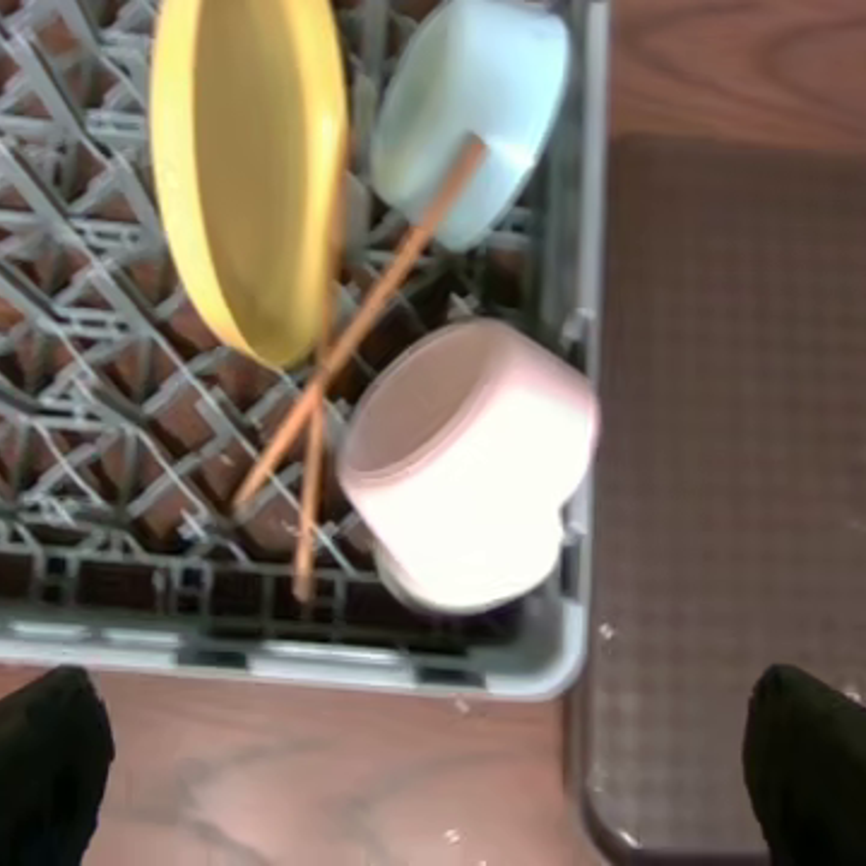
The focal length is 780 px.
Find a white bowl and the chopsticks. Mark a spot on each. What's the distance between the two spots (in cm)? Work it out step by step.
White bowl: at (467, 446), depth ≈ 29.4 cm
Chopsticks: at (412, 244), depth ≈ 33.9 cm
Offset across the image ≈ 8.9 cm
Depth offset = 33.9 - 29.4 = 4.5 cm
Distance = sqrt(offset across the image^2 + depth offset^2) = sqrt(8.9^2 + 4.5^2) = 10.0 cm
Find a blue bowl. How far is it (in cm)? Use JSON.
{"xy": [467, 109], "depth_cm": 32.7}
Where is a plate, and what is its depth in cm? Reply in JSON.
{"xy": [248, 157], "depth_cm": 33.8}
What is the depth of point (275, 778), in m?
0.40
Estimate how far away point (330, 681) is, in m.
0.31
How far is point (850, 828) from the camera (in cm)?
7.5
